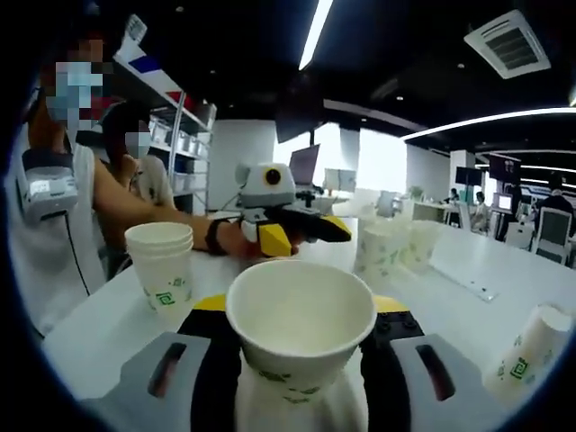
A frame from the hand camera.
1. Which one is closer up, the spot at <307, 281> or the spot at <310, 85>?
The spot at <307, 281>.
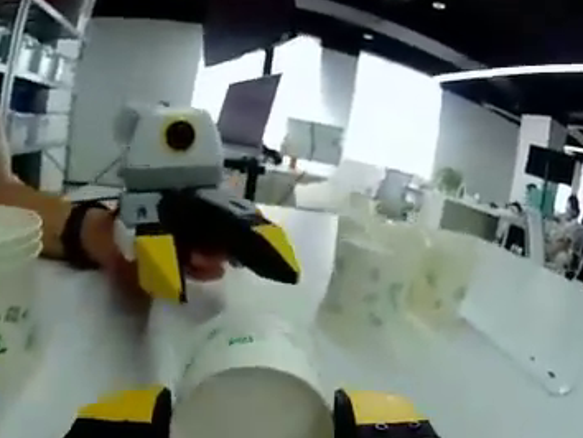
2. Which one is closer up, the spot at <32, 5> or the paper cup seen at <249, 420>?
The paper cup seen at <249, 420>.
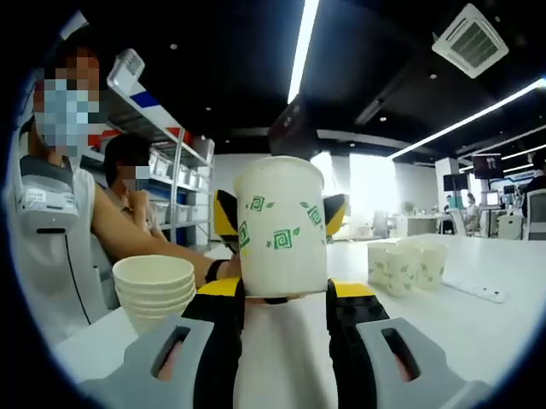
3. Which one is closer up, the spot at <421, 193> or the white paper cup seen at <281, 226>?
The white paper cup seen at <281, 226>.
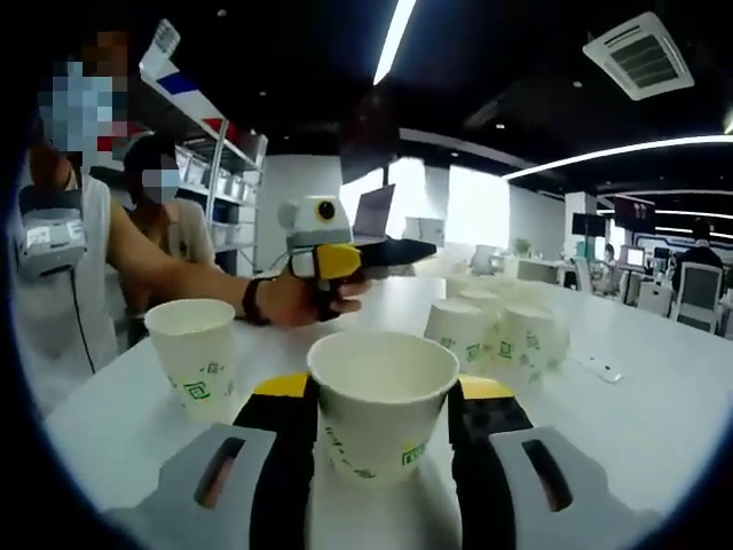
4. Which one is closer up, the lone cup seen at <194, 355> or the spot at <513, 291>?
The lone cup seen at <194, 355>.
